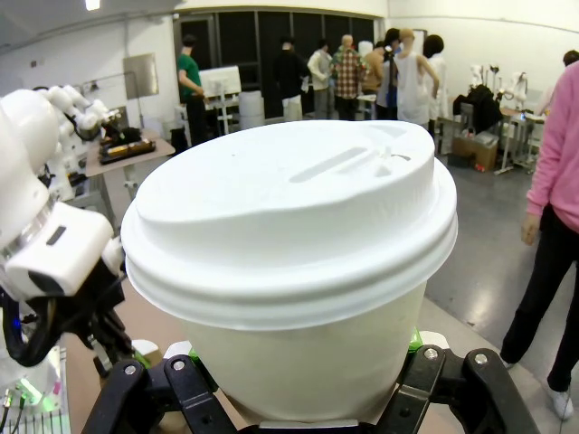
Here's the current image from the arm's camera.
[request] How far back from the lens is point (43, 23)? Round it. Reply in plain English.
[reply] It's roughly 12 feet from the lens.
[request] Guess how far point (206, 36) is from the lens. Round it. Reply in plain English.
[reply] Depth: 19 feet.
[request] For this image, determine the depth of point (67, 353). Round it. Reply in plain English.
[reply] Depth: 2 feet.
